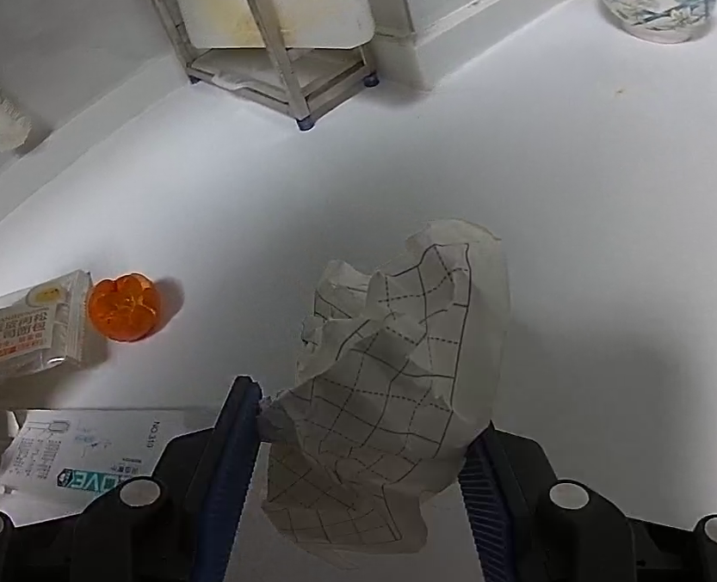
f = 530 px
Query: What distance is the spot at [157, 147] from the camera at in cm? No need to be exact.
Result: 44cm.
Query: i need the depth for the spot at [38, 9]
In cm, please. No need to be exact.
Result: 38cm.
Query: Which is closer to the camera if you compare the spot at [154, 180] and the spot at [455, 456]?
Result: The spot at [455, 456].
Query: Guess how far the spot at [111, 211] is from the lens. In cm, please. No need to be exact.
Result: 39cm.
